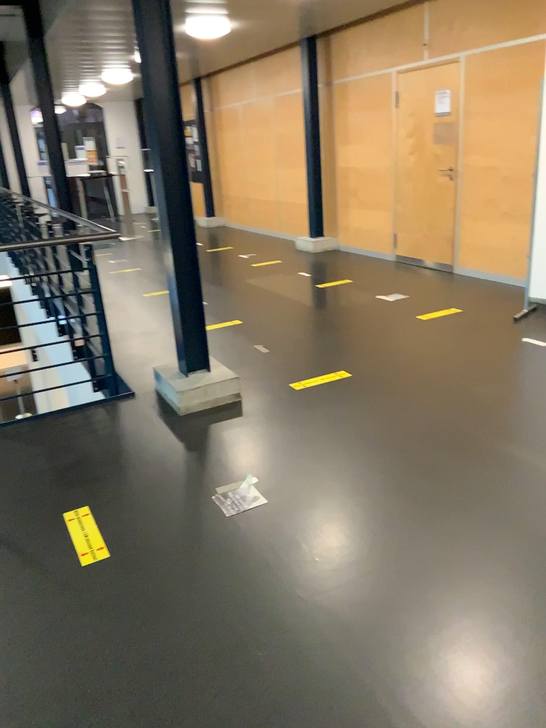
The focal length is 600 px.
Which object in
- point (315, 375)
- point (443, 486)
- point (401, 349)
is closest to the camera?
point (443, 486)

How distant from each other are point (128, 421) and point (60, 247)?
1.03m

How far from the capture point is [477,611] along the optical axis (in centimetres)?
184

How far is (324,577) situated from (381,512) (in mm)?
441

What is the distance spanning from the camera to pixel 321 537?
7.41 ft

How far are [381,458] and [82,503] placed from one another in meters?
1.34

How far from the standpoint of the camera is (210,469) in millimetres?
2809

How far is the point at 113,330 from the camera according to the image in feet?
16.3

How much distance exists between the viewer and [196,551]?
87.7 inches

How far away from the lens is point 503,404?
3.26 meters

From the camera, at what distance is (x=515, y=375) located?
3619mm

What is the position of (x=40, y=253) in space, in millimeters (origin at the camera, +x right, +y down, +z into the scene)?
(-1282, -569, 3334)

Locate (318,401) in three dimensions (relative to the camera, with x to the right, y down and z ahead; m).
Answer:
(0.27, 0.26, 3.45)

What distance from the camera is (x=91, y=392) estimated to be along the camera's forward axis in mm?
3650

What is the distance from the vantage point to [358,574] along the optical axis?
2.05m

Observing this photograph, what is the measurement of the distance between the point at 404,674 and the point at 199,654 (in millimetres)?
586

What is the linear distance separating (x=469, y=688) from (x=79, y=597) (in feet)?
4.10

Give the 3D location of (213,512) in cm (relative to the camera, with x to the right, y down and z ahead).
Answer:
(-24, 64, 247)

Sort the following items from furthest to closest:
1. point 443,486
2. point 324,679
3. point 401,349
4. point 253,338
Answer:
point 253,338 > point 401,349 > point 443,486 > point 324,679

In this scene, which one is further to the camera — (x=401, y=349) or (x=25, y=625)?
(x=401, y=349)

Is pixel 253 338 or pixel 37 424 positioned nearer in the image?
pixel 37 424

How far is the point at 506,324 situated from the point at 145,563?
11.1 ft

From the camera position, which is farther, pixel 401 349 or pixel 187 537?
pixel 401 349
